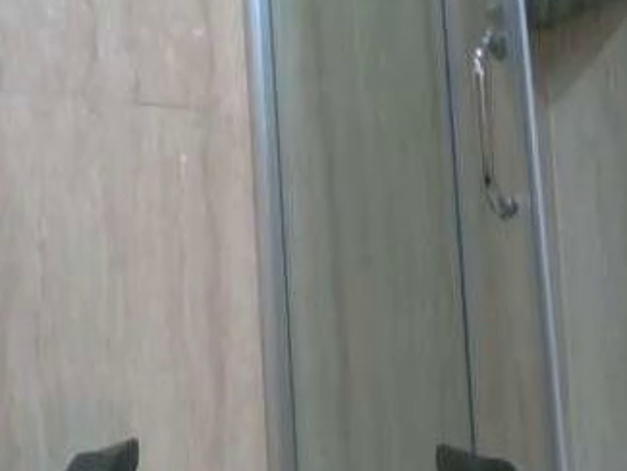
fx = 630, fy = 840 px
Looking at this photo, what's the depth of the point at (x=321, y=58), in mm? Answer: 1006
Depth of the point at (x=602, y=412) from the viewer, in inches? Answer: 57.9
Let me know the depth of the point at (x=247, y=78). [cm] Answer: 106.3
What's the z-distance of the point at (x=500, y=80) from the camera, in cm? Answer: 74.4
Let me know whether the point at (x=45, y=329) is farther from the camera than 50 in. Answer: No
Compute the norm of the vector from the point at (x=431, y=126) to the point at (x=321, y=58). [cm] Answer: 26.5
